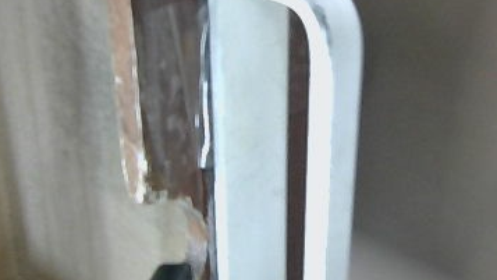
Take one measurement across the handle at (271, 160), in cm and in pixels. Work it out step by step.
Physical span ~ 3.7 cm
Edge pixels: (214, 162), (353, 158)
Span in pixels = sqrt((353 - 214)**2 + (162 - 158)**2) = 139 px
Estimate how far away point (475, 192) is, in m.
0.327
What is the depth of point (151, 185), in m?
0.162
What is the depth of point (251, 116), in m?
0.175
